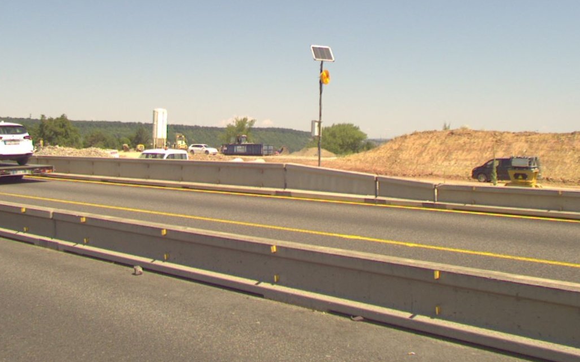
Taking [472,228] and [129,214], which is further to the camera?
[129,214]

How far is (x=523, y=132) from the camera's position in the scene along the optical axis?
184 ft

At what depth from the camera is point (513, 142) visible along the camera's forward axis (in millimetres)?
55432

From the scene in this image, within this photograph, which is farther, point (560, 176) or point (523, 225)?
point (560, 176)

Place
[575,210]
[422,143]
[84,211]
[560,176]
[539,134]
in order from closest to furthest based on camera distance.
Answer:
[575,210] < [84,211] < [560,176] < [539,134] < [422,143]

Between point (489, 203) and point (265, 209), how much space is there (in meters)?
4.26

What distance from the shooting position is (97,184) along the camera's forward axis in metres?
17.9

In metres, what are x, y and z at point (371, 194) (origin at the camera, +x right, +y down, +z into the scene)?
(1.74, 0.28, 12.43)

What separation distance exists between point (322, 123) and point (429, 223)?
17.2ft

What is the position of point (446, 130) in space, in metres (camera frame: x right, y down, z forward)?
(16.36, -5.24, 61.11)

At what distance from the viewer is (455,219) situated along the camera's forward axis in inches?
413

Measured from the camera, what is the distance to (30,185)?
17.3m

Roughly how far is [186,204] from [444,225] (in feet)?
17.9

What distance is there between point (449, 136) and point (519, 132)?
6.62m

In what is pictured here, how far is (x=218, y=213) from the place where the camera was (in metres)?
10.9

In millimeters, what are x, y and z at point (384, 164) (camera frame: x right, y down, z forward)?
(9544, -1654, 58983)

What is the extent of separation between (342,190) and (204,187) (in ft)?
14.2

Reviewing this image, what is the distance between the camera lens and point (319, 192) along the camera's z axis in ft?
43.3

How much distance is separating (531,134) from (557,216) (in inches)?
1919

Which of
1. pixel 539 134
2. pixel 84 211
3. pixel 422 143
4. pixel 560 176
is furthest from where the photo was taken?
pixel 422 143

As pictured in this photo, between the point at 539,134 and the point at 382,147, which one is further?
the point at 382,147

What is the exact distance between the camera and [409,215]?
10636mm

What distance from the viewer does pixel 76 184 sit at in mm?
17757
